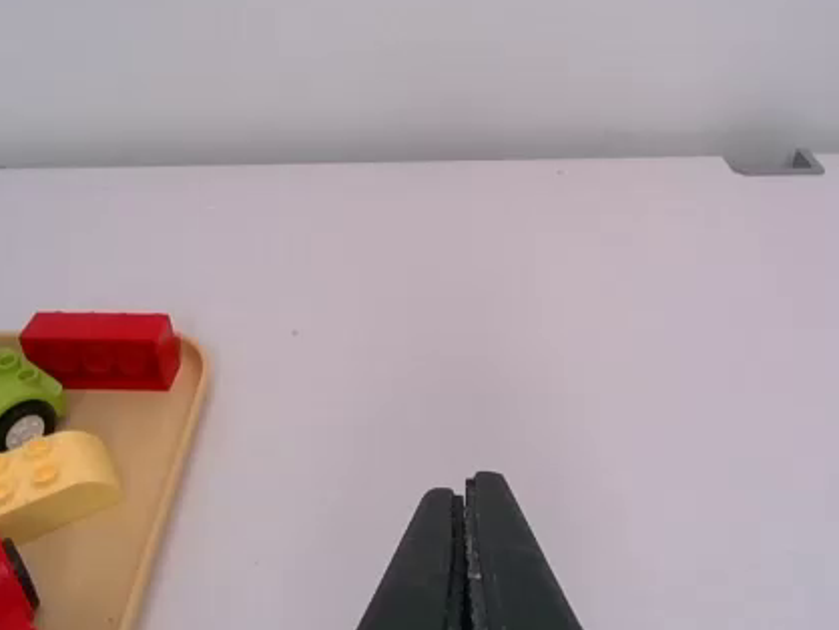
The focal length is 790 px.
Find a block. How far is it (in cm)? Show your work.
Position in the image: (45, 484)
Opposite edges: (30, 441), (59, 527)
Size in pixels = √((59 − 30)² + (527 − 441)²) = 91 px
True size ≈ 3.6 cm
Depth = focal length × true size ÷ size in pixels = 790 × 3.6 ÷ 91 = 31.3 cm
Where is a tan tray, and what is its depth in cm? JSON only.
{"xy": [89, 568], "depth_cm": 28.7}
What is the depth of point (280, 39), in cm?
53.9
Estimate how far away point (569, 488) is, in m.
0.325
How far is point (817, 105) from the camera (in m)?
0.587
